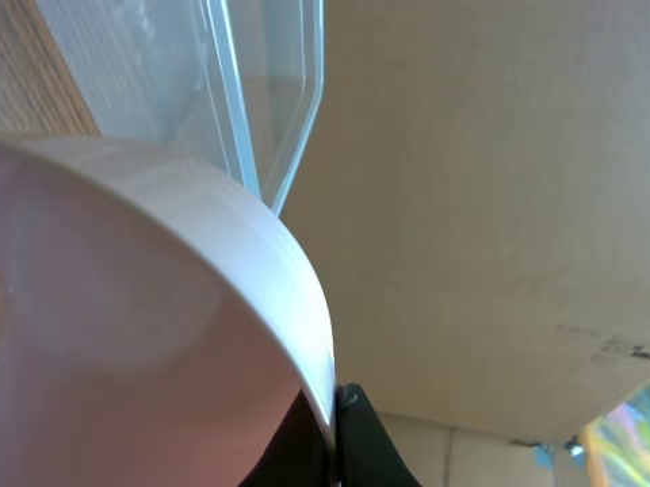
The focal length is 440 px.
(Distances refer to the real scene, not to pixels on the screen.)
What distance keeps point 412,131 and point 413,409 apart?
3.257ft

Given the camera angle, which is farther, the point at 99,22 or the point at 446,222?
the point at 446,222

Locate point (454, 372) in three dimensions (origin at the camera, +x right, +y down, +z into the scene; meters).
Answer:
(0.320, 0.319, 1.078)

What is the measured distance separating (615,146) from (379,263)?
0.40m

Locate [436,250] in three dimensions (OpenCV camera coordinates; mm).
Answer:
(190, 13, 745)

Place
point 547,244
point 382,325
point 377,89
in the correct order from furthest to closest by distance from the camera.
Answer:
point 382,325
point 547,244
point 377,89

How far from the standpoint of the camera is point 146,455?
130mm

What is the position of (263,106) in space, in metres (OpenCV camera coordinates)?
(-0.052, -0.116, 0.373)

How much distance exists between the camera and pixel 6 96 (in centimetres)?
19.8

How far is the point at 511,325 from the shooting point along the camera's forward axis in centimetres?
87.5

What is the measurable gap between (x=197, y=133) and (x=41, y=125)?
172 mm

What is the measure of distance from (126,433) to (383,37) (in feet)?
1.59

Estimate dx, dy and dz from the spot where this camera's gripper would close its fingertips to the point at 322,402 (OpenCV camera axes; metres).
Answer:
(-0.001, -0.008, -0.023)

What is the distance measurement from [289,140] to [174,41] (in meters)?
0.11

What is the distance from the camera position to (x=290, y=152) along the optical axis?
34.5cm

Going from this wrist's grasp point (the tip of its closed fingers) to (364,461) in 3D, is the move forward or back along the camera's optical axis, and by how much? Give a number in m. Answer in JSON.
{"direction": "back", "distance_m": 0.035}

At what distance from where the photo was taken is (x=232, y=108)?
21.1 centimetres

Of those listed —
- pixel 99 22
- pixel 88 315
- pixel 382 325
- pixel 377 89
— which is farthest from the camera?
pixel 382 325

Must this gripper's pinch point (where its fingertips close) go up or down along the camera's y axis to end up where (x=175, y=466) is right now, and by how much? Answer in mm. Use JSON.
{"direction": "down", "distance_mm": 31}

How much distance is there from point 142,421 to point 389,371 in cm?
106.7

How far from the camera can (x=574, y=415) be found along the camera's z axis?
3.749 feet

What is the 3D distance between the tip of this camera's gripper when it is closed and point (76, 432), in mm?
85

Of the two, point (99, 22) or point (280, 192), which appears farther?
point (280, 192)

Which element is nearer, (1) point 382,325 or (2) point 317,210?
(2) point 317,210

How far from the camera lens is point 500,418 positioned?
1.25 meters

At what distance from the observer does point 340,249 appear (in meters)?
0.79

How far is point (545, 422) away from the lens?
3.978 feet
